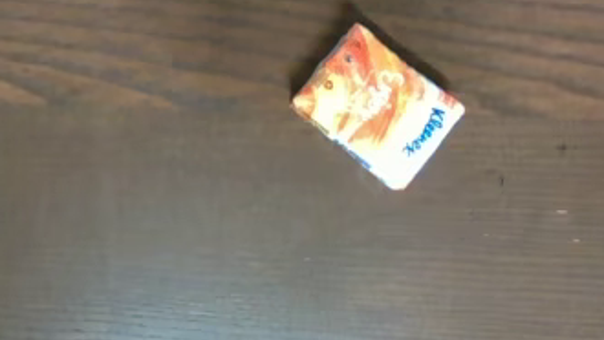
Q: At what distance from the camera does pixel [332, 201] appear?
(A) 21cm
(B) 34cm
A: (B) 34cm
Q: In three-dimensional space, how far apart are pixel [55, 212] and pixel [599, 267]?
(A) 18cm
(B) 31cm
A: (B) 31cm
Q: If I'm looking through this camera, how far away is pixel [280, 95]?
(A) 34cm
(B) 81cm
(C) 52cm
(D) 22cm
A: (A) 34cm
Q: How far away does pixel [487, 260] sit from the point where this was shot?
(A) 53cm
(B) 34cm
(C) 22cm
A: (B) 34cm
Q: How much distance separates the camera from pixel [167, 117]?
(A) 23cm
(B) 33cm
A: (B) 33cm
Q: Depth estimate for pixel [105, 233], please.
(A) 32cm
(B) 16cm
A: (A) 32cm
